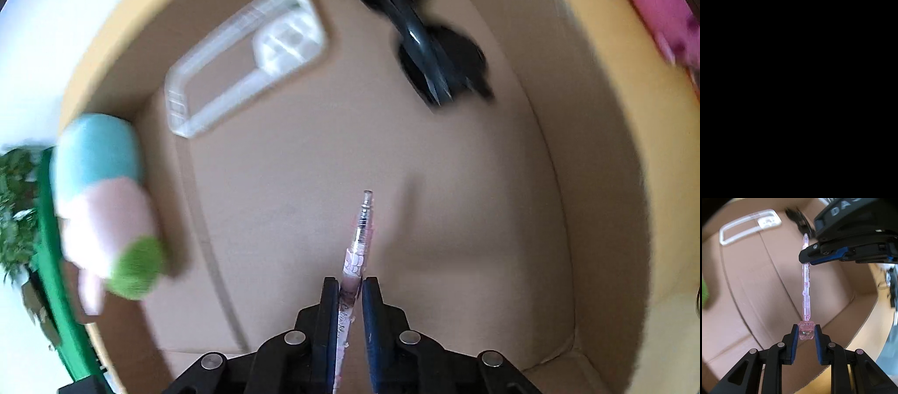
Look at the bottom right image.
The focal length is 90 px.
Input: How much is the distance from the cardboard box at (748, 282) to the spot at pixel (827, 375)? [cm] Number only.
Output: 32.6
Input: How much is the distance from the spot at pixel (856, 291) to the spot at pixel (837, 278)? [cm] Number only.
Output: 6.9
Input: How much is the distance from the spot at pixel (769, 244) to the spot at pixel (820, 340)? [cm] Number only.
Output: 22.0
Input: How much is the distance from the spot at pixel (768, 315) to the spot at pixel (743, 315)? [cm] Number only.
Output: 5.5
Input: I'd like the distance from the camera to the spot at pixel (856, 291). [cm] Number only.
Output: 22.9
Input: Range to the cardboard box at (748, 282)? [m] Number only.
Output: 0.172
